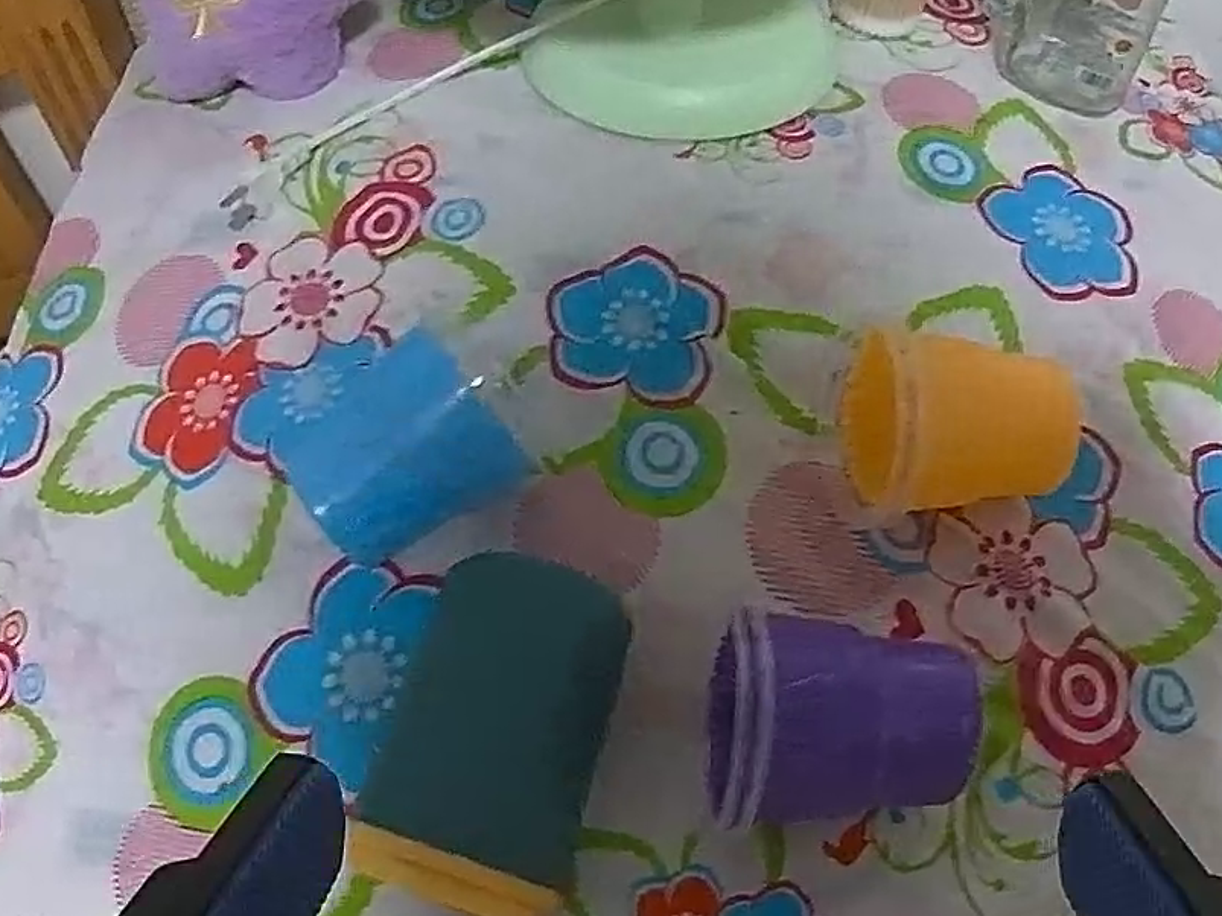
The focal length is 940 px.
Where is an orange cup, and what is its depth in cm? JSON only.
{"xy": [962, 419], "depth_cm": 30.3}
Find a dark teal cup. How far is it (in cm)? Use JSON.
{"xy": [498, 753], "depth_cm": 25.4}
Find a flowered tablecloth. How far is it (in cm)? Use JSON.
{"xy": [810, 206], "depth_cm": 42.5}
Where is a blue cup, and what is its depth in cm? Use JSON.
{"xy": [399, 449], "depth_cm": 29.4}
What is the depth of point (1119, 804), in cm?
10.1
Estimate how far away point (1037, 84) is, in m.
0.469
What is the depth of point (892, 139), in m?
0.453
